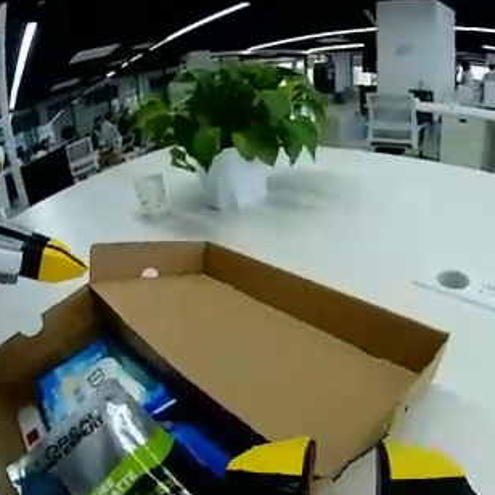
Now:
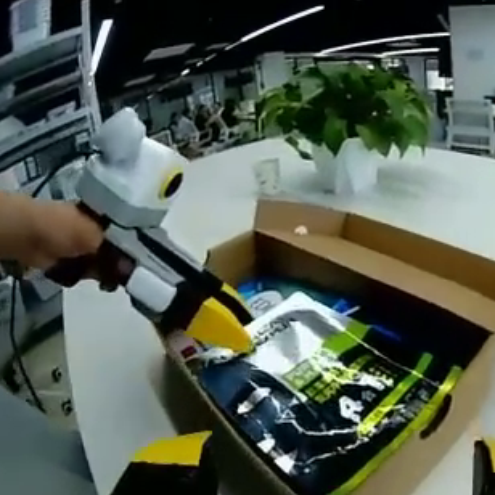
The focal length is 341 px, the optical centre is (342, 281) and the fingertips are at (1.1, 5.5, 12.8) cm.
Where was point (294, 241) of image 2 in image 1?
[120, 305]
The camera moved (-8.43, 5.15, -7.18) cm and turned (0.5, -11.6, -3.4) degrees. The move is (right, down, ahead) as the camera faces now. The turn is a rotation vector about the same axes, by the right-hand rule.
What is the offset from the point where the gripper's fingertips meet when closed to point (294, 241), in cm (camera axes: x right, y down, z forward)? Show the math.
In image 1: (120, 305)
Lens distortion: too large to triangulate
Depth by eye ≈ 35.5 cm
Right of the camera = (x - centre x) · depth / focal length = (294 - 342) · 35.5 / 341 = -5.0 cm
Down from the camera = (y - centre y) · depth / focal length = (241 - 281) · 35.5 / 341 = -4.2 cm
Offset = (right, down, depth) - fingertips = (-5.0, -4.2, 35.5) - (1.1, 5.5, 12.8) = (-6.1, -9.7, 22.7) cm
Between the fingers? no
